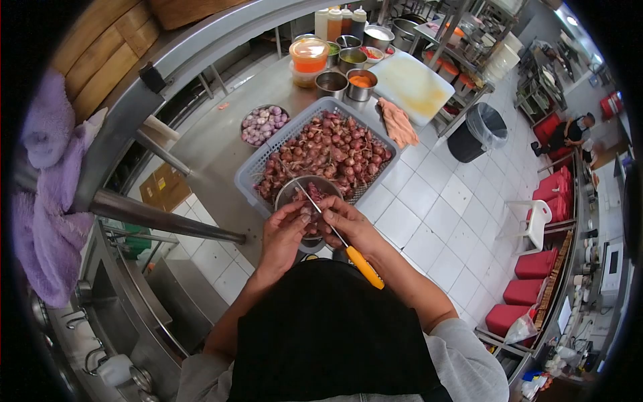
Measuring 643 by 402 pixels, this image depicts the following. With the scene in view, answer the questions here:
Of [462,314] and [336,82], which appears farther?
[462,314]

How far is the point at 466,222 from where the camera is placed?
1.44 m

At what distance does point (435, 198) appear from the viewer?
1505mm

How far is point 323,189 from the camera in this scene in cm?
57.0

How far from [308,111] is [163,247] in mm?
1526

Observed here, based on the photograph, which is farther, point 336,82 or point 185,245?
point 185,245

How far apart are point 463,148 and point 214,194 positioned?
75.03 inches

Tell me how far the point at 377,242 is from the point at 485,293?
1699 mm

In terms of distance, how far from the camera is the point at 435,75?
71.6cm

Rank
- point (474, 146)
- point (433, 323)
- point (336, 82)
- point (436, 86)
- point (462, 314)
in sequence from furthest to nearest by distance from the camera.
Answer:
point (474, 146), point (462, 314), point (436, 86), point (336, 82), point (433, 323)

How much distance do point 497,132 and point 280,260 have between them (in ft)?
6.16

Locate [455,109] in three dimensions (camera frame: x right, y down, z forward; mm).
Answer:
(1069, -845, 1293)

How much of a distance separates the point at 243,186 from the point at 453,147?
5.969ft

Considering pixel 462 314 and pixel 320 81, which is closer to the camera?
pixel 320 81

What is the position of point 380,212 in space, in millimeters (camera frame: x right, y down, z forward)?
(402, 8, 1482)

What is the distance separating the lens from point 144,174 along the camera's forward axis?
52.91 inches

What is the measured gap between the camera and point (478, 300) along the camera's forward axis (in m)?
1.26

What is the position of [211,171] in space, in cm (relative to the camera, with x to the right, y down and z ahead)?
(-40.2, -14.3, 63.4)

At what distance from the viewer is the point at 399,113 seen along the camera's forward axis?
0.66m

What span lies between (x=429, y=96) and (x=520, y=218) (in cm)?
178.8

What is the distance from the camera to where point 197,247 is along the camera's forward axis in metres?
1.33

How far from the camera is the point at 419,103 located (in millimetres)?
698

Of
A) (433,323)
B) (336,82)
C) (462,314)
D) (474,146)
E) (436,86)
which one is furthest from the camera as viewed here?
(474,146)
